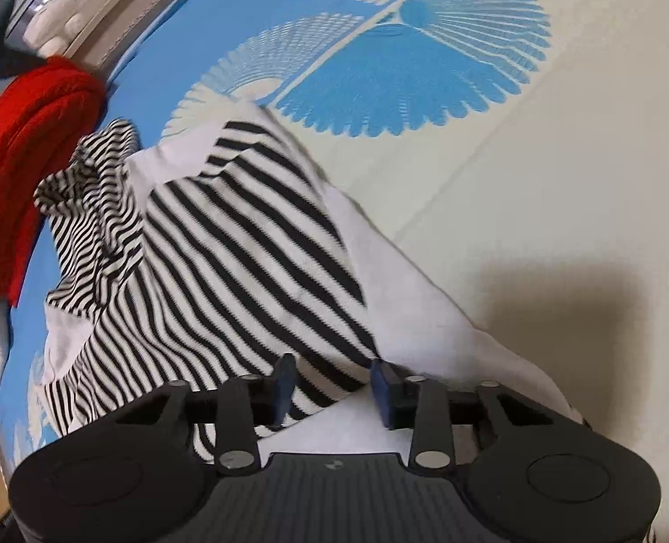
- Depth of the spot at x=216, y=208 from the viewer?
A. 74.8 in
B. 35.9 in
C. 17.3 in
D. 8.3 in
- D
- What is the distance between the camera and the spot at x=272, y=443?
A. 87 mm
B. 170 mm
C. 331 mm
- B
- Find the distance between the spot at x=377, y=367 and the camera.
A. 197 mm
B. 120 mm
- B
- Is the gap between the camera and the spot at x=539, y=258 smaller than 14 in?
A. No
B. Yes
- B
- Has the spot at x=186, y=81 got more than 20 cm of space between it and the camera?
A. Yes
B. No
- A
